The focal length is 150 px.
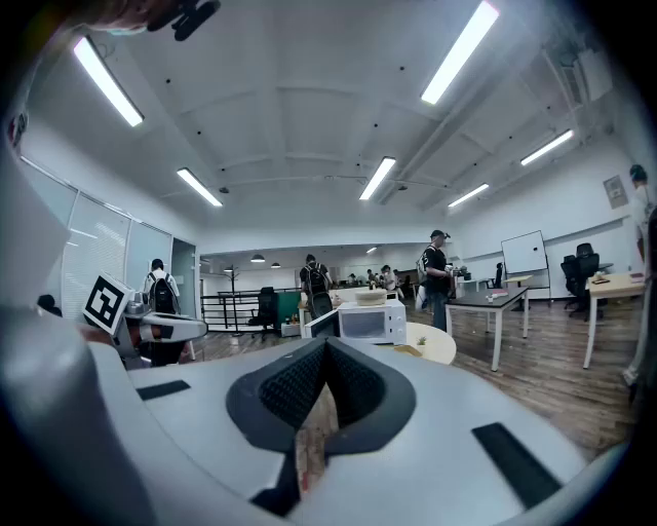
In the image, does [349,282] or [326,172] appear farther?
[349,282]

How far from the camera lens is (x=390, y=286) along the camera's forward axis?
475.1 centimetres

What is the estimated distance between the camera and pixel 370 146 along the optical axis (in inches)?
105.46

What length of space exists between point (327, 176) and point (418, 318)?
4.042m

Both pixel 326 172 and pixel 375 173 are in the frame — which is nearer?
pixel 375 173

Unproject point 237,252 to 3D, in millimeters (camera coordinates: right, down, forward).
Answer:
(-2416, -226, 3895)

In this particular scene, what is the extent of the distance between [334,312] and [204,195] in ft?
10.257

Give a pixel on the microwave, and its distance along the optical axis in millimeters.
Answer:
(372,323), 986 millimeters

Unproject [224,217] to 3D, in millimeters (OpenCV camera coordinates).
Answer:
(-2915, -1235, 3892)

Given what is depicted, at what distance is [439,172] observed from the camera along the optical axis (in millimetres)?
3065

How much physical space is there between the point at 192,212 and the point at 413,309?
7.600 metres

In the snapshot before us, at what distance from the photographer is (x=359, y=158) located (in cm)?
302.9

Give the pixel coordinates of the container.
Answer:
(409, 351)

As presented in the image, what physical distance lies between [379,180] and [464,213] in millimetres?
4079

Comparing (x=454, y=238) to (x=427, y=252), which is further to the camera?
(x=454, y=238)

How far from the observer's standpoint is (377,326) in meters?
0.978

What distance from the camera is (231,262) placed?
16.436 ft

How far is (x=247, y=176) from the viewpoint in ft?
10.909

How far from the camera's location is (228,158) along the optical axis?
2667 mm
